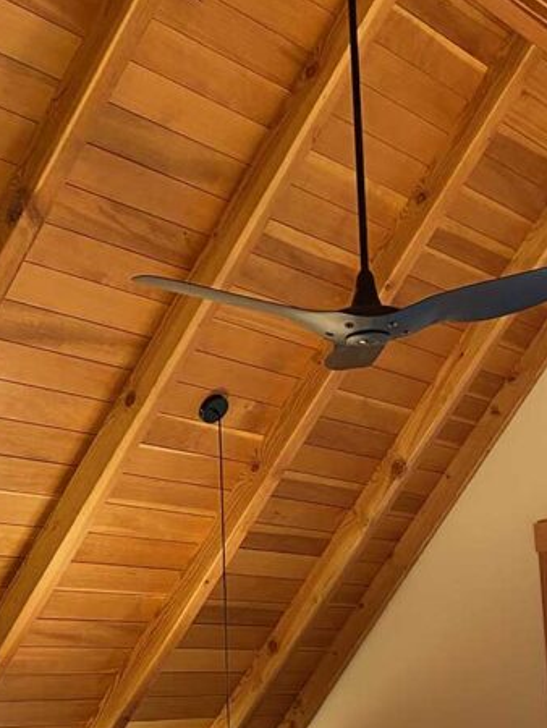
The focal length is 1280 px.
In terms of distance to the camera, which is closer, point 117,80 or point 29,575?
point 117,80

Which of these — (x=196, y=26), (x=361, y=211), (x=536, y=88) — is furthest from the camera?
(x=536, y=88)

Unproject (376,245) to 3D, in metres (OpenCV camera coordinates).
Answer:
(0.33, -0.38, 4.16)

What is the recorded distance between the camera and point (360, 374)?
14.6 ft

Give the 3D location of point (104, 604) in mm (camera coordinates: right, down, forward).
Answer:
(-576, 819, 4331)

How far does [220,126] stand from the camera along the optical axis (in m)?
3.55

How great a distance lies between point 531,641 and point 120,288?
2363 mm

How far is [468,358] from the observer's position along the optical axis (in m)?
4.64

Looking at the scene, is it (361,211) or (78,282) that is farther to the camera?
(78,282)

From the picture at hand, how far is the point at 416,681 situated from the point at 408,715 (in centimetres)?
15

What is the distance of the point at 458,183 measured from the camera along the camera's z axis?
4041mm

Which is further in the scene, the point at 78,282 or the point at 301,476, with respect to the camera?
the point at 301,476

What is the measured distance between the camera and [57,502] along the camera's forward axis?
3.90 meters

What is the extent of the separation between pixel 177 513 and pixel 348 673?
1.52 meters

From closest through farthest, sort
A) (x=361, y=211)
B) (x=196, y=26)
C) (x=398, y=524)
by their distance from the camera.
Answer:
(x=361, y=211) < (x=196, y=26) < (x=398, y=524)

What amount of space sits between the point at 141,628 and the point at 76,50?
2.19m

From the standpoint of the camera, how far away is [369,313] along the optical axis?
2.58 metres

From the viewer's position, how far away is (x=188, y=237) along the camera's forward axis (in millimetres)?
3706

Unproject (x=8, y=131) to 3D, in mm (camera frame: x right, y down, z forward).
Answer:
(-633, -552, 3171)

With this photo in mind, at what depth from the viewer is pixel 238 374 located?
4127 mm

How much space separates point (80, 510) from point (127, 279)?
73 cm

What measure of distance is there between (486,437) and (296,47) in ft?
6.90

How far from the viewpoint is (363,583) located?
530cm
